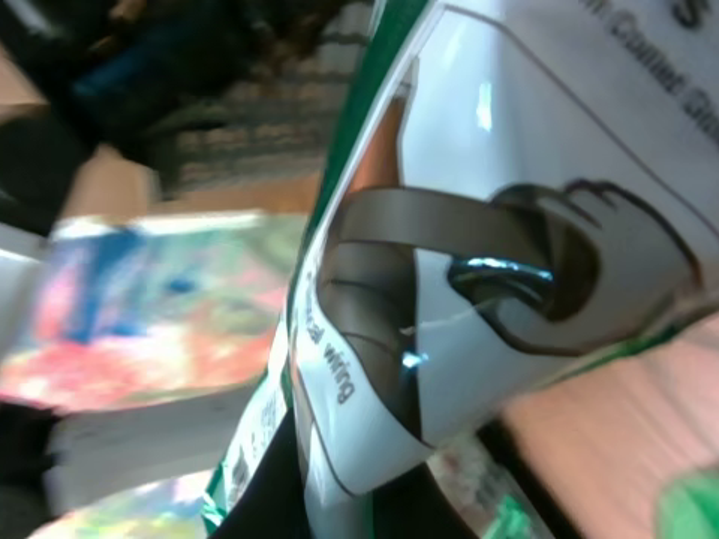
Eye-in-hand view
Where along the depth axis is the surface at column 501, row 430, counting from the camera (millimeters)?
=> 433mm.
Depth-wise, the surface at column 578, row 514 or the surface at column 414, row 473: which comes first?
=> The surface at column 414, row 473.
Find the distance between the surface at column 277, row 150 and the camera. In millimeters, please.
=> 497mm.
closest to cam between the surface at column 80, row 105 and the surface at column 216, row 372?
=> The surface at column 80, row 105.
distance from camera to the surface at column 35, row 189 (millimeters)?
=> 266mm.
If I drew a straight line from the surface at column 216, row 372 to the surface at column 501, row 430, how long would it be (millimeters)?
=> 824mm.
